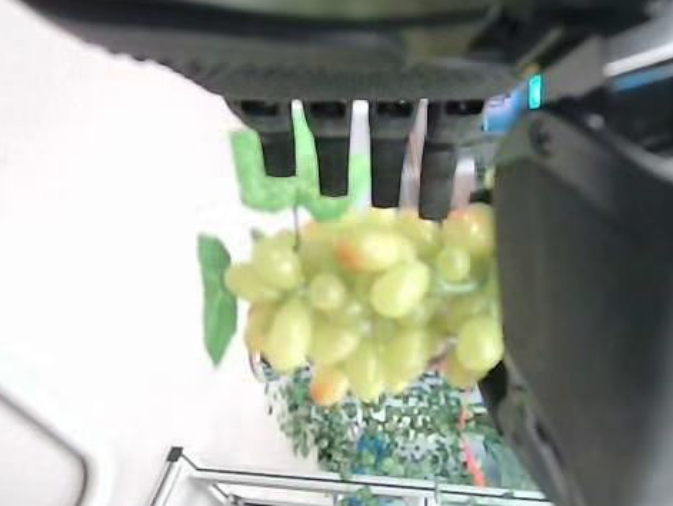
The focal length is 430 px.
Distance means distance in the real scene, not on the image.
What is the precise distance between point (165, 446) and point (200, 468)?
0.528 feet

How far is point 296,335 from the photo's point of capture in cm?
18.6

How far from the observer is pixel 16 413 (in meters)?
0.802

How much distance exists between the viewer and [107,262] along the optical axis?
0.991 meters

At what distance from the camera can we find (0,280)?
2.565ft

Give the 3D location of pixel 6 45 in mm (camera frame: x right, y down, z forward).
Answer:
(-573, -364, 775)

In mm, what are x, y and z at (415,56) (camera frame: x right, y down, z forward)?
(11, -26, 57)

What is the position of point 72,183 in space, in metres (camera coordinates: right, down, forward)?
(-0.531, -0.142, 0.905)

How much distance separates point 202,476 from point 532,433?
1.361 metres

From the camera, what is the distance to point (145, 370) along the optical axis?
3.602 ft

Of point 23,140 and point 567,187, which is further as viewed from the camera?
point 23,140

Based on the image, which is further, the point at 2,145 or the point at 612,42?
the point at 2,145

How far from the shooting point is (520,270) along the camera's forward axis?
65 millimetres

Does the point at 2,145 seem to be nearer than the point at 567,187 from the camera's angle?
No

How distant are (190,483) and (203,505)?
3.97 inches

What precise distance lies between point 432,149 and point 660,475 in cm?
8.4

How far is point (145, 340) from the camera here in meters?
1.097

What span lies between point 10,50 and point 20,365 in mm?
557

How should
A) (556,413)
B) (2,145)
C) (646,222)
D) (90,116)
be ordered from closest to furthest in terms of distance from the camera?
1. (646,222)
2. (556,413)
3. (2,145)
4. (90,116)

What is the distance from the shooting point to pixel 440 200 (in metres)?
0.132

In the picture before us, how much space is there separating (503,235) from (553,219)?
0.011 m

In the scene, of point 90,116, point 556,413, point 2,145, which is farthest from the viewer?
point 90,116

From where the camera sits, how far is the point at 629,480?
0.063m
